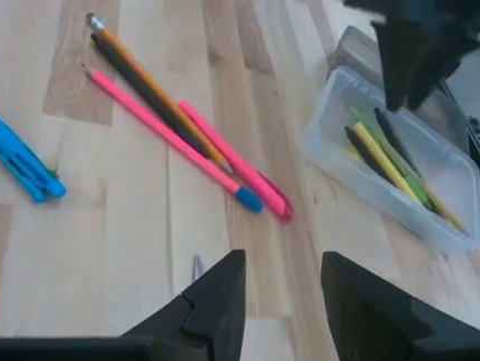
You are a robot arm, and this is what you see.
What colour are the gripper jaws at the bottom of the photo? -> Black
What forward distance along the approach axis separates the fingertips from the orange pencil seen at (123, 56) (cm)? No need to be exact. -> 23 cm.
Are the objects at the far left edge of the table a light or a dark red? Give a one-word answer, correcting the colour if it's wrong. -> Blue
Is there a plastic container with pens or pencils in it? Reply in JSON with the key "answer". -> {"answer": "yes"}
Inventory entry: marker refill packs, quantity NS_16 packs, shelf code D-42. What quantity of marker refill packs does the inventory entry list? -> NS_16 packs
Robot, is the thin pink pencil seen at (145, 111) under 39 cm from your finger tips? -> Yes.
